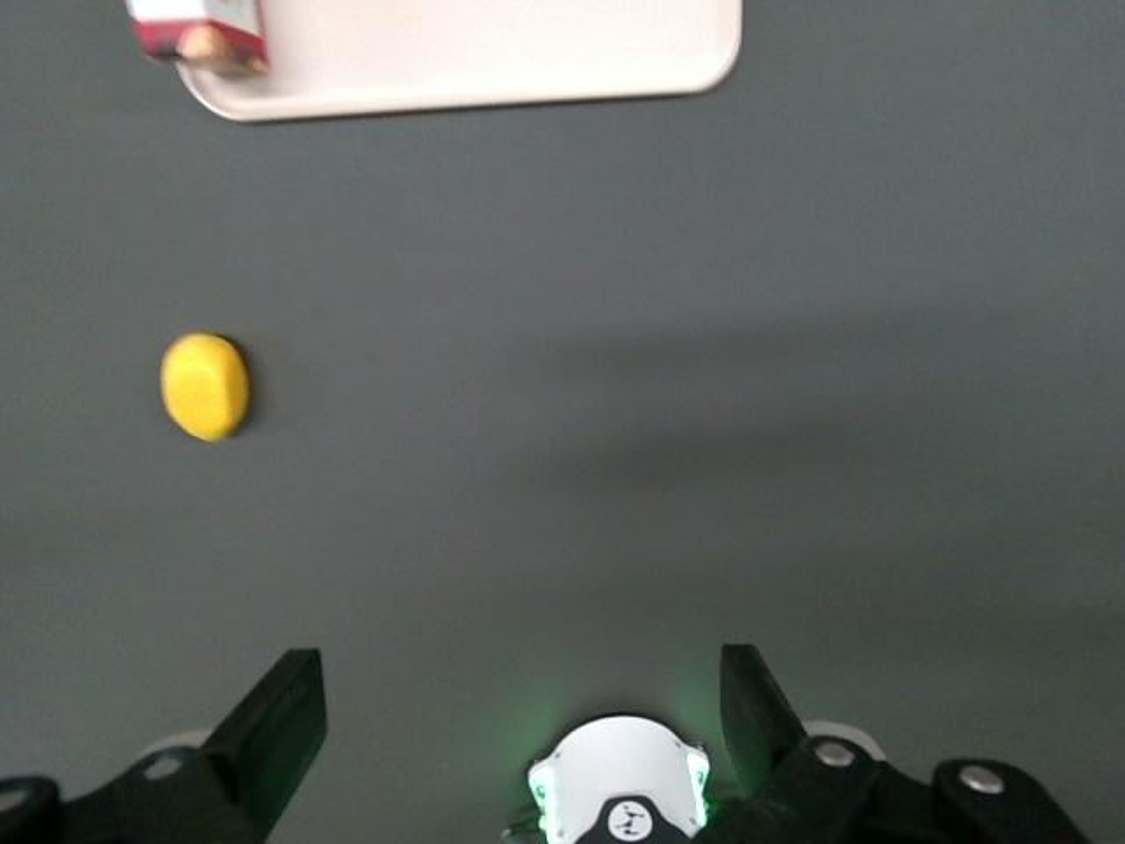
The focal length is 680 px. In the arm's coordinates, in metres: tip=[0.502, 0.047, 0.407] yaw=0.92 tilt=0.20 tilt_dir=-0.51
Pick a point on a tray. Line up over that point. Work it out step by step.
Tray: at (473, 53)
Going straight down, the gripper lands at: (533, 316)
Gap right in the picture ≈ -0.036 m
Gap up in the picture ≈ 0.186 m
Picture right, in the arm's axes = (cos(yaw), sin(yaw)) = (cos(0.92), sin(0.92)) = (0.606, 0.796)
Picture up, in the arm's axes = (-sin(yaw), cos(yaw)) = (-0.796, 0.606)
Move = gap right * picture right + gap up * picture up = -0.036 * (0.606, 0.796) + 0.186 * (-0.796, 0.606) = (-0.170, 0.084) m
Goal = tip + move = (0.502, 0.047) + (-0.170, 0.084) = (0.332, 0.131) m
Length of the move = sqrt((-0.170)^2 + 0.084^2) = 0.190 m
Lined up before the move (within 0.02 m)? 0.190 >= 0.02, so no
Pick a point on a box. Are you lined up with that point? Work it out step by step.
Box: at (197, 27)
Going straight down, the gripper lands at: (533, 316)
Gap right in the picture ≈ -0.197 m
Gap up in the picture ≈ 0.192 m
Picture right, in the arm's axes = (cos(yaw), sin(yaw)) = (cos(0.92), sin(0.92)) = (0.606, 0.796)
Picture up, in the arm's axes = (-sin(yaw), cos(yaw)) = (-0.796, 0.606)
Move = gap right * picture right + gap up * picture up = -0.197 * (0.606, 0.796) + 0.192 * (-0.796, 0.606) = (-0.272, -0.040) m
Goal = tip + move = (0.502, 0.047) + (-0.272, -0.040) = (0.230, 0.007) m
Length of the move = sqrt((-0.272)^2 + (-0.040)^2) = 0.275 m
Lined up (within 0.02 m)? 0.275 >= 0.02, so no
